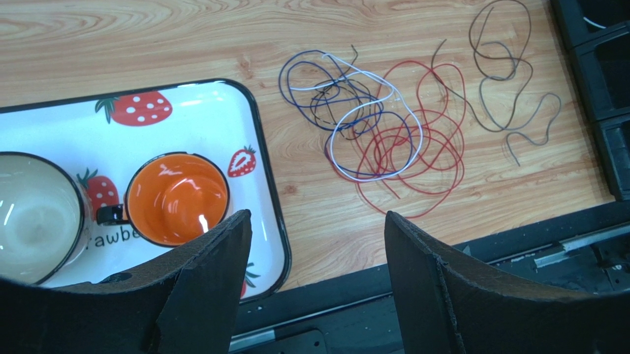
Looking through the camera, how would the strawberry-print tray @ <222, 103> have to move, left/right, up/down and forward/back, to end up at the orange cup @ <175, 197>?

Left by 39 millimeters, down by 114 millimeters and back by 41 millimeters.

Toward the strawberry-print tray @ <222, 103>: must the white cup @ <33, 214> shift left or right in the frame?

Right.

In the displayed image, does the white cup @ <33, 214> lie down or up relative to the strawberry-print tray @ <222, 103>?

Down.

